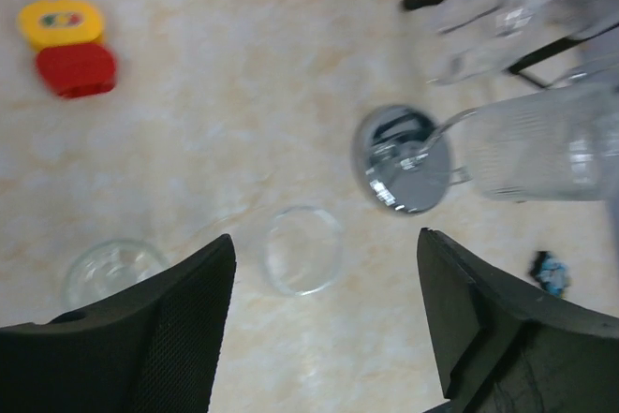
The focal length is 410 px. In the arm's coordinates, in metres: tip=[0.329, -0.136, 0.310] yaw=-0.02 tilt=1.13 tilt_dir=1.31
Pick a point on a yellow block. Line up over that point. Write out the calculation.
Yellow block: pixel (61, 22)
Going straight down, the gripper lands at: (199, 261)
Gap right in the image ≈ -0.139 m
Gap up in the image ≈ 0.204 m
Image right, in the arm's axes = (cos(yaw), sin(yaw)) = (cos(-0.02), sin(-0.02)) = (1.000, -0.020)
Image up, in the arm's axes = (-sin(yaw), cos(yaw)) = (0.020, 1.000)
Move = gap right * image right + gap up * image up = -0.139 * (1.000, -0.020) + 0.204 * (0.020, 1.000) = (-0.135, 0.207) m
Goal = tip + move = (0.329, -0.136) + (-0.135, 0.207) = (0.194, 0.071) m
Distance to move = sqrt((-0.135)^2 + 0.207^2) = 0.247 m
Already lined up (within 0.02 m)? 0.247 >= 0.02, so no
